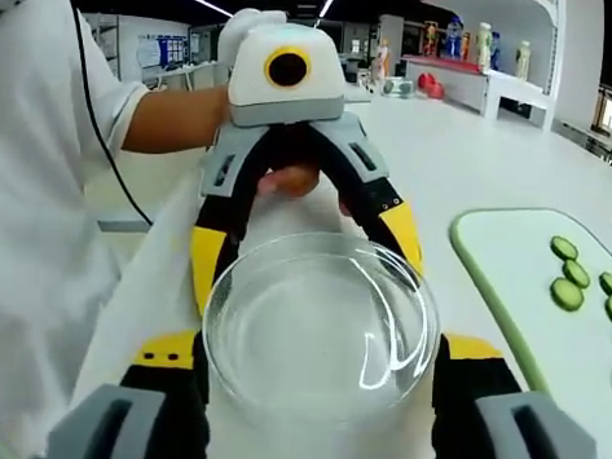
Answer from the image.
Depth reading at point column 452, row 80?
0.816 m.
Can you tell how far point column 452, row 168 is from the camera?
0.320 m.
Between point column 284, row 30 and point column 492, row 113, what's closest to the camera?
Point column 284, row 30.
